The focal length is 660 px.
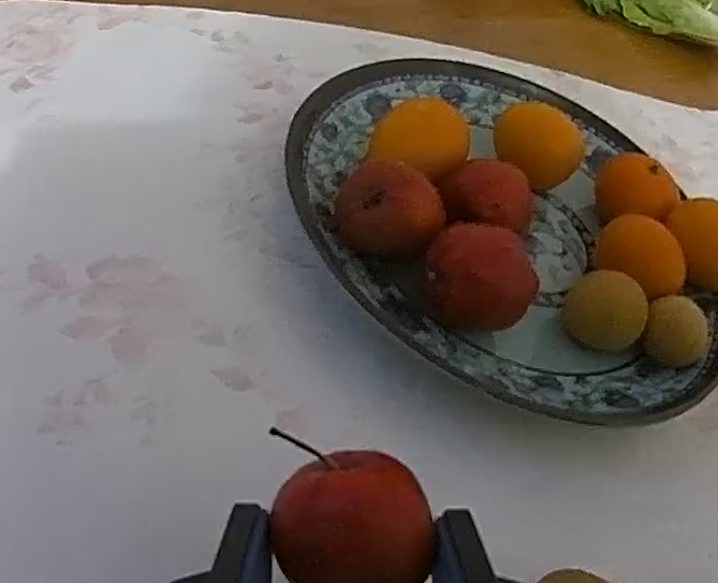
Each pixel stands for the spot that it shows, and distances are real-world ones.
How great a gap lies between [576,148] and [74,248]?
0.183m

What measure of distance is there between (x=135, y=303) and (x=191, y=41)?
0.164m

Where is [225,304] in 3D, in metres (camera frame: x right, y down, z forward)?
(-0.038, 0.003, 0.186)

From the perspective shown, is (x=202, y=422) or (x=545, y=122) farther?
(x=545, y=122)

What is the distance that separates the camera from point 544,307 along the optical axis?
21.4 centimetres

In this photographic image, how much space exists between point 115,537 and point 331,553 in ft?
0.205

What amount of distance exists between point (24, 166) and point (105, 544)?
0.135m

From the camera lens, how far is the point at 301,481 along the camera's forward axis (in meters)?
0.112

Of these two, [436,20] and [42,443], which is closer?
[42,443]

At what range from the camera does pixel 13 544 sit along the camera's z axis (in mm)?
128

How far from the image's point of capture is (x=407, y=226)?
0.610 ft

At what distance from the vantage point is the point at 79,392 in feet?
0.515

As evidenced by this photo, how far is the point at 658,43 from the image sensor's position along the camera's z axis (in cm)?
46.5

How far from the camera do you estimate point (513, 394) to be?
0.175m

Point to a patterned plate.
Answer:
(361, 310)

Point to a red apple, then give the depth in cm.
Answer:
(354,535), 10.4 cm

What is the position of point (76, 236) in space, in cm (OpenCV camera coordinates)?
(-8.6, -1.8, 18.9)

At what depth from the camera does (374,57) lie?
0.311 meters

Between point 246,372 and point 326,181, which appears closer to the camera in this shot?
point 246,372
